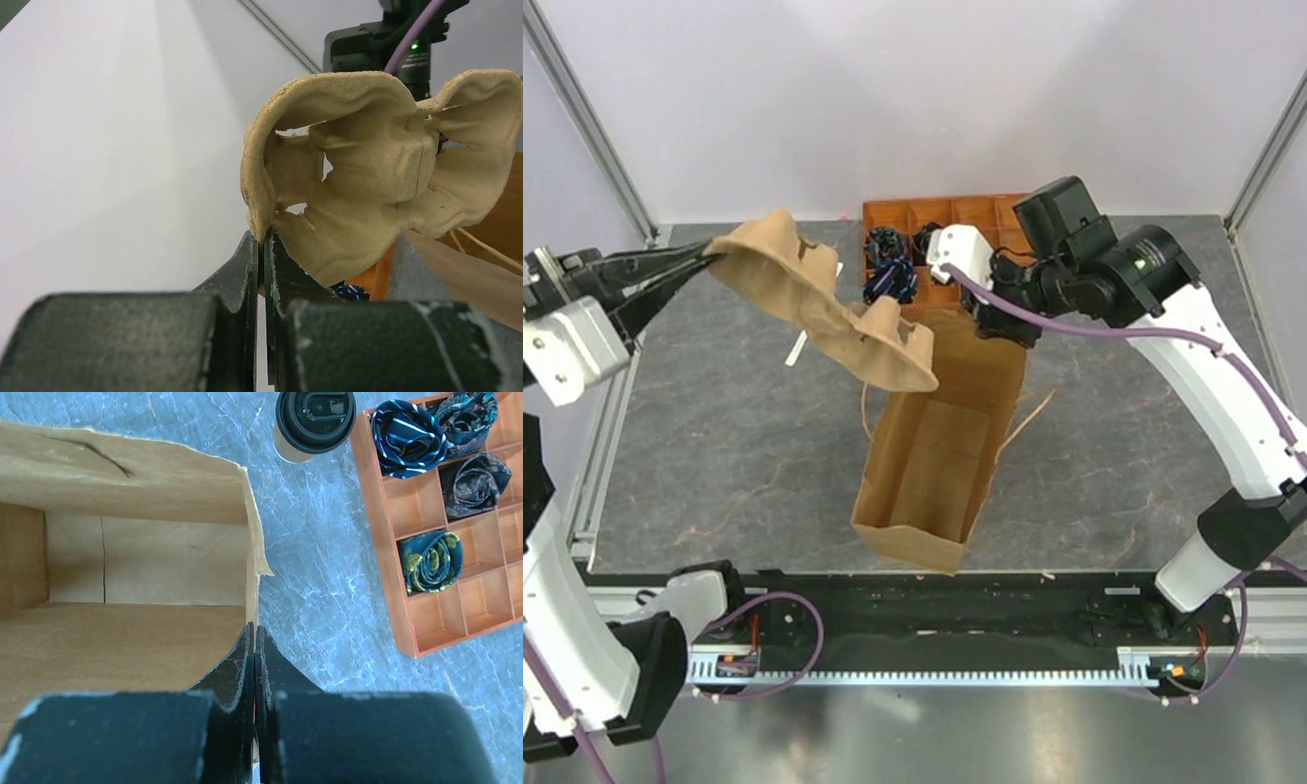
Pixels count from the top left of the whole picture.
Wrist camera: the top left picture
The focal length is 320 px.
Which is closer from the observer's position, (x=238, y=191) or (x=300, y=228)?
(x=300, y=228)

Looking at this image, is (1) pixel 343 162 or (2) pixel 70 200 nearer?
(1) pixel 343 162

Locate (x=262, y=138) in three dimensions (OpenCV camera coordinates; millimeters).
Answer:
(-1, -21, 117)

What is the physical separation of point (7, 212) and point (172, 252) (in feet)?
1.079

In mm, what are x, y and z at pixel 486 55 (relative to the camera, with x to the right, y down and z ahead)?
(562, -362, 807)

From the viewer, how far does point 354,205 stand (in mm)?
192

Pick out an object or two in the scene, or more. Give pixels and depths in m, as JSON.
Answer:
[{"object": "tan moulded cup carrier", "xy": [368, 179], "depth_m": 0.182}]

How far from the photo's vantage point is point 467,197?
0.749ft

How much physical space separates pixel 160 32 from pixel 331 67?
628 mm

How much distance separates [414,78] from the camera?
14.08 inches

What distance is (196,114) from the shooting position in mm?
834

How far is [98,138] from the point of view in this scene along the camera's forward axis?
709mm

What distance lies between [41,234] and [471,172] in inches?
28.63

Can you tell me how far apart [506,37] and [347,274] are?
89.2 cm

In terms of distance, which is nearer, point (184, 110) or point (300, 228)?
point (300, 228)

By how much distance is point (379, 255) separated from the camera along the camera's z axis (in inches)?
7.05

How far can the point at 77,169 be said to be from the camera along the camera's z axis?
2.230 ft

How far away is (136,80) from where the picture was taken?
76.5 centimetres
